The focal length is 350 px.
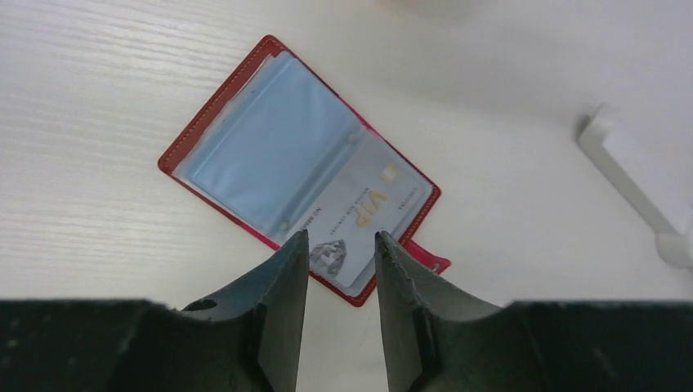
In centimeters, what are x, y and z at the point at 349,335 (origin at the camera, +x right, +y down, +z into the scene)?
(0.3, 9.6, 24.6)

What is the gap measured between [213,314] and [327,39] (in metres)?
0.206

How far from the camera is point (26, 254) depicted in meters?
0.184

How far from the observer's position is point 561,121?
0.296m

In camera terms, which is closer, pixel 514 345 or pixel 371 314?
pixel 514 345

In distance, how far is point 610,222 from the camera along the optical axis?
1.062ft

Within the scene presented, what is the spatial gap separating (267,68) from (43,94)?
117 millimetres

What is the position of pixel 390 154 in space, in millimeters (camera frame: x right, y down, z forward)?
(31, -29, 243)

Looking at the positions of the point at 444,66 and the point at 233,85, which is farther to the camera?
the point at 444,66

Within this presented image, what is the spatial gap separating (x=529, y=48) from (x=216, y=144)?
9.86 inches

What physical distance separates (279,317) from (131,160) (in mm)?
159

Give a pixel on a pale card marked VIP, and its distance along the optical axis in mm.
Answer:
(368, 209), 241 mm

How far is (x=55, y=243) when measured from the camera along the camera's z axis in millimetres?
188

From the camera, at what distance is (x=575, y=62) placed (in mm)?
298

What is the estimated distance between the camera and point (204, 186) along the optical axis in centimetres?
20.9

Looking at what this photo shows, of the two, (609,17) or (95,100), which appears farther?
(609,17)

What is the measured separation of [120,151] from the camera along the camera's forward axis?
19.5 centimetres

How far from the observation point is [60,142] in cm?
18.6
